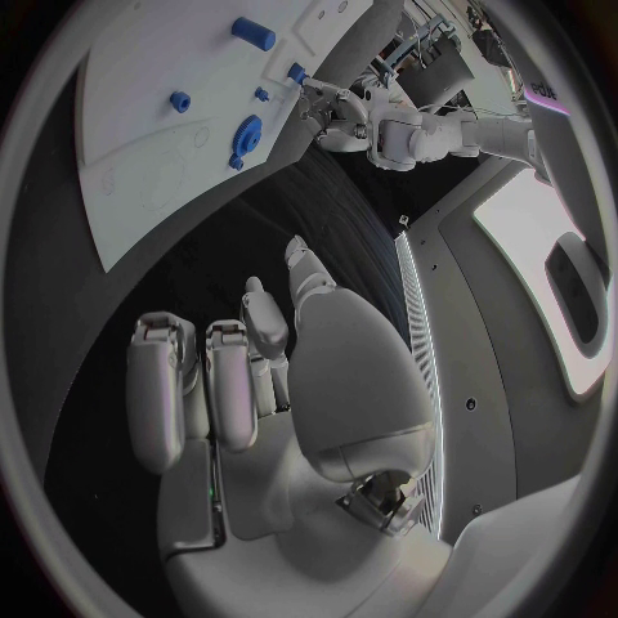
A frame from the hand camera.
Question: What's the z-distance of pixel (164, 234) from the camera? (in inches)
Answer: 8.7in

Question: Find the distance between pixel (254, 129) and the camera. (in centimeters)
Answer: 22.2cm

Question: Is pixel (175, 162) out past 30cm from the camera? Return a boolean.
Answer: False

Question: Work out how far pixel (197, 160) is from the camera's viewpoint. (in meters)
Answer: 0.177m

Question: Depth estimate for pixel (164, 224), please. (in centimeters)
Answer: 21.1cm

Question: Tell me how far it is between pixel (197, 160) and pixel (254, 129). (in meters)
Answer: 0.108m

